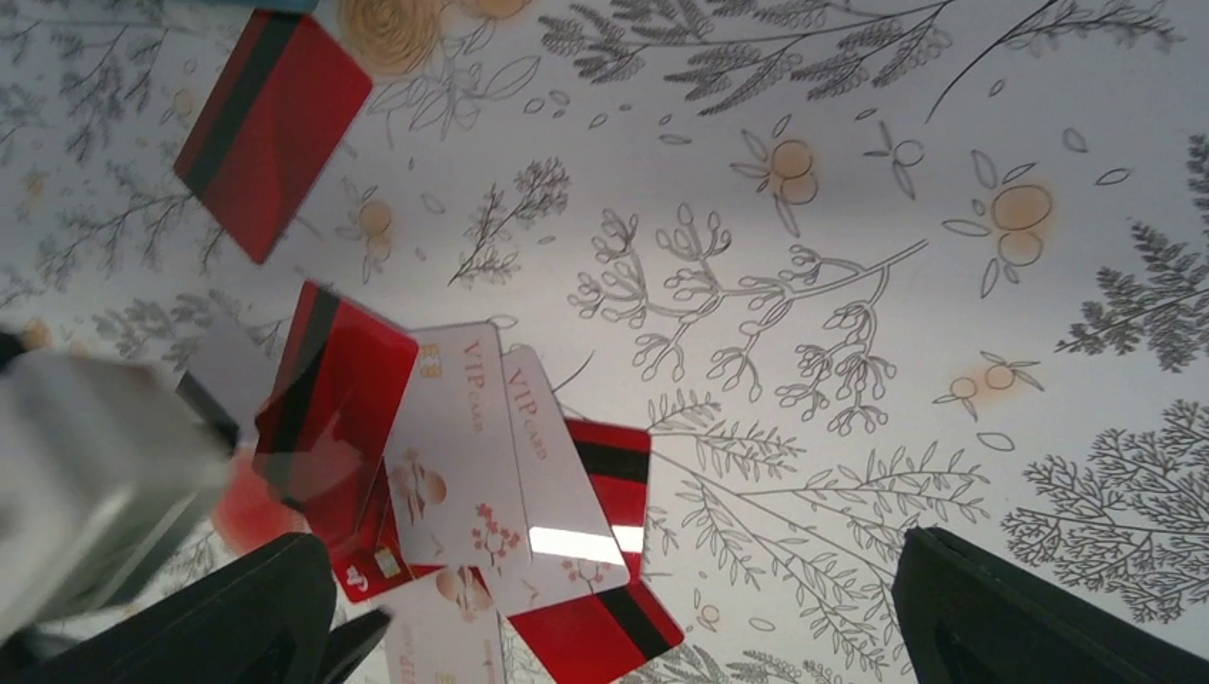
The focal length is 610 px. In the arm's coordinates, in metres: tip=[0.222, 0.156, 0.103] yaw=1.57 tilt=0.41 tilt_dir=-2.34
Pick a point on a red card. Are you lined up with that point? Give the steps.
Red card: at (291, 89)
Going straight down, the gripper lands at: (719, 408)
Error right in the picture ~ -0.148 m
Error up in the picture ~ 0.105 m
Picture right, in the arm's axes = (cos(yaw), sin(yaw)) = (cos(1.57), sin(1.57)) = (0.001, 1.000)
Picture up, in the arm's axes = (-sin(yaw), cos(yaw)) = (-1.000, 0.001)
Move = error right * picture right + error up * picture up = -0.148 * (0.001, 1.000) + 0.105 * (-1.000, 0.001) = (-0.105, -0.148) m
Target = tip + move = (0.222, 0.156) + (-0.105, -0.148) = (0.117, 0.008) m
Length of the move = sqrt((-0.105)**2 + (-0.148)**2) = 0.181 m
Lined up (within 0.02 m)? 0.181 >= 0.02, so no
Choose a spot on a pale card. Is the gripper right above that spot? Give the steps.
Pale card: at (576, 569)
Going straight down, the gripper lands at: (719, 408)
Error right in the picture ~ -0.047 m
Error up in the picture ~ -0.060 m
Picture right, in the arm's axes = (cos(yaw), sin(yaw)) = (cos(1.57), sin(1.57)) = (0.001, 1.000)
Picture up, in the arm's axes = (-sin(yaw), cos(yaw)) = (-1.000, 0.001)
Move = error right * picture right + error up * picture up = -0.047 * (0.001, 1.000) + (-0.060) * (-1.000, 0.001) = (0.060, -0.047) m
Target = tip + move = (0.222, 0.156) + (0.060, -0.047) = (0.282, 0.109) m
Length of the move = sqrt(0.060**2 + (-0.047)**2) = 0.076 m
Lined up (within 0.02 m)? 0.076 >= 0.02, so no
